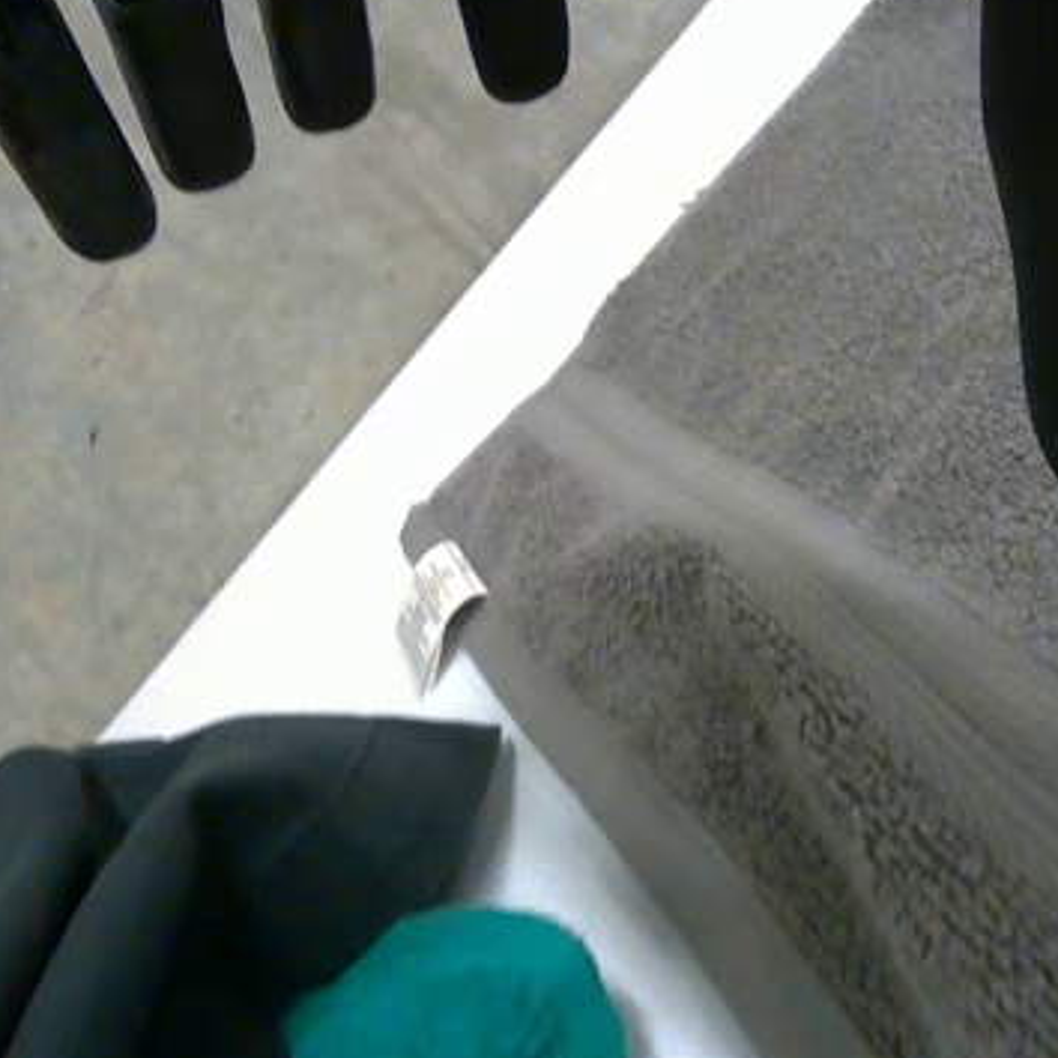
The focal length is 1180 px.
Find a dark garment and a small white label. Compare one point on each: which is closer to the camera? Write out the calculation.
Dark garment: at (127, 910), depth ≈ 21.4 cm
Small white label: at (434, 608), depth ≈ 40.6 cm
Compare the depths: 21.4 < 40.6
Closer to the camera: dark garment
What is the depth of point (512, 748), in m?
0.324
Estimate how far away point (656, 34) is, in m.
0.674
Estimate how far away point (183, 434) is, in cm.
59.9
